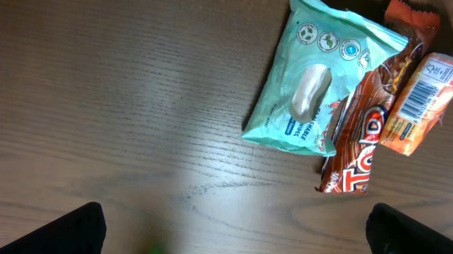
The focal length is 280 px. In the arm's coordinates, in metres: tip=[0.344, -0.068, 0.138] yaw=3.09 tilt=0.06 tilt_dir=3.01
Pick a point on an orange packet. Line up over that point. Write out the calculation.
Orange packet: at (440, 74)
Going straight down, the gripper lands at: (223, 82)
Gap right in the image ≈ 0.157 m
Gap up in the image ≈ 0.017 m
Image right, in the arm's axes = (cos(yaw), sin(yaw)) = (cos(3.09), sin(3.09)) = (-0.999, 0.052)
Image up, in the arm's axes = (-sin(yaw), cos(yaw)) = (-0.052, -0.999)
Move = gap right × image right + gap up × image up = 0.157 × (-0.999, 0.052) + 0.017 × (-0.052, -0.999) = (-0.158, -0.009) m
Target = tip + move = (0.344, -0.068) + (-0.158, -0.009) = (0.186, -0.077) m
Length of the move = √((-0.158)² + (-0.009)²) = 0.158 m
Already lined up (within 0.02 m)? 0.158 ≥ 0.02, so no
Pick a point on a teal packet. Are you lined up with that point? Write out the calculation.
Teal packet: at (335, 45)
Going straight down, the gripper lands at: (223, 82)
Gap right in the image ≈ 0.073 m
Gap up in the image ≈ 0.039 m
Image right, in the arm's axes = (cos(yaw), sin(yaw)) = (cos(3.09), sin(3.09)) = (-0.999, 0.052)
Image up, in the arm's axes = (-sin(yaw), cos(yaw)) = (-0.052, -0.999)
Move = gap right × image right + gap up × image up = 0.073 × (-0.999, 0.052) + 0.039 × (-0.052, -0.999) = (-0.075, -0.035) m
Target = tip + move = (0.344, -0.068) + (-0.075, -0.035) = (0.269, -0.103) m
Length of the move = √((-0.075)² + (-0.035)²) = 0.083 m
Lined up (within 0.02 m)? 0.083 ≥ 0.02, so no
